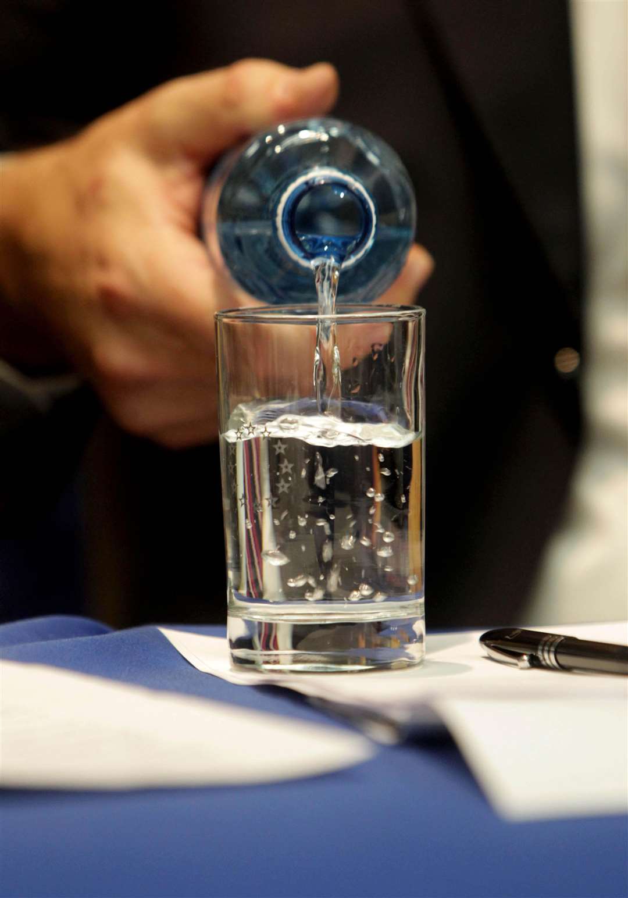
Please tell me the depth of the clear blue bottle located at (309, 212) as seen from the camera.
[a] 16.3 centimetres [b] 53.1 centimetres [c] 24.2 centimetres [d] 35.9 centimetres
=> b
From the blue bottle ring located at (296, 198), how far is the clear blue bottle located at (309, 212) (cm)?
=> 1.3 centimetres
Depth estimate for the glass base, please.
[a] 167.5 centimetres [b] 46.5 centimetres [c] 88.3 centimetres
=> b
